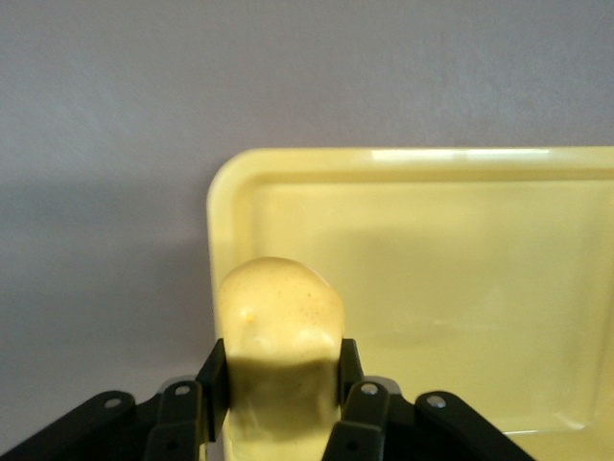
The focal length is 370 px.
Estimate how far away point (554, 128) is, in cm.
27.0
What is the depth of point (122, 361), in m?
0.289
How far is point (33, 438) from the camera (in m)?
0.093
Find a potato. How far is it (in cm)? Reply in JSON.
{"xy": [279, 322], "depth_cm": 14.1}
